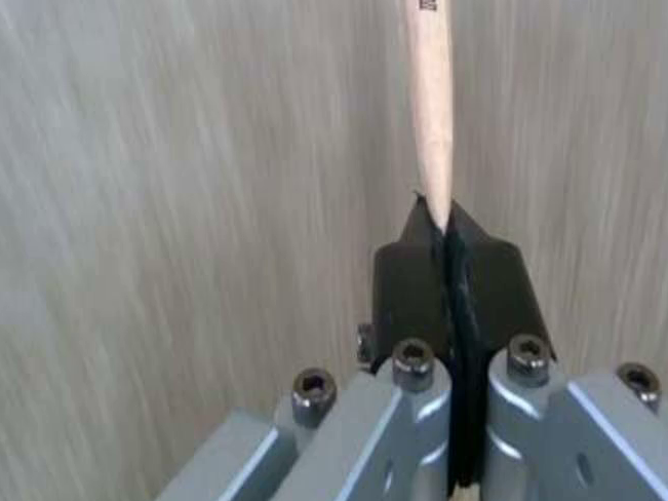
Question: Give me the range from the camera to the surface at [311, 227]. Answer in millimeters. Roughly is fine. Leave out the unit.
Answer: 198

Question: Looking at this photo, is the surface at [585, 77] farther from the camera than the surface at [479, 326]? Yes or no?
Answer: Yes.

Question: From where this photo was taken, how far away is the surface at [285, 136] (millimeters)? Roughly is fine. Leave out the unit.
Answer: 202

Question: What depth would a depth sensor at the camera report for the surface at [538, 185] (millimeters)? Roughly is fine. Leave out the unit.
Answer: 196

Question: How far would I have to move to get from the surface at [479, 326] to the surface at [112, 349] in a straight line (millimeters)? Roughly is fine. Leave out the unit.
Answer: 149

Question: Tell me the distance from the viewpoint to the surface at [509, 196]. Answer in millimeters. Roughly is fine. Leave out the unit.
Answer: 197

